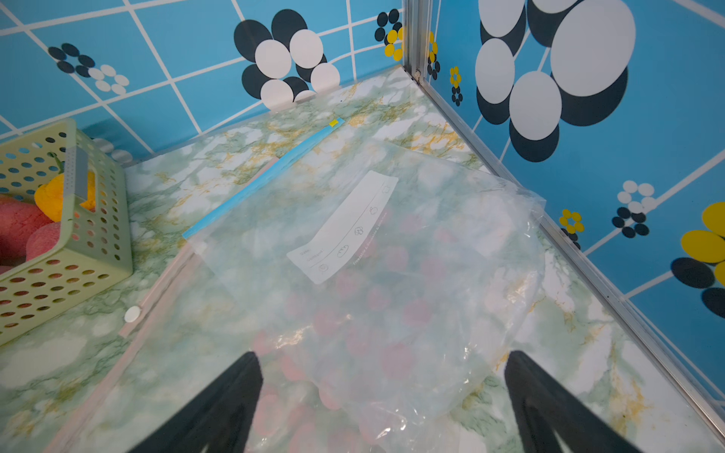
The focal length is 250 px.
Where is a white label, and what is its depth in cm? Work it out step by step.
Pixel: (326, 253)
Endpoints: (303, 272), (396, 177)
Apparent size = √((396 - 303)² + (272 - 177)²) = 133 px
Actual size ≈ 16.9 cm
Depth = focal length × actual size / apparent size = 250 × 16.9 / 133 = 31.8 cm
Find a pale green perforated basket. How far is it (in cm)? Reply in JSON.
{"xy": [87, 263], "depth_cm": 26.2}
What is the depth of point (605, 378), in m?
0.227
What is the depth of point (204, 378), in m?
0.247
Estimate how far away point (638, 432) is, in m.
0.208
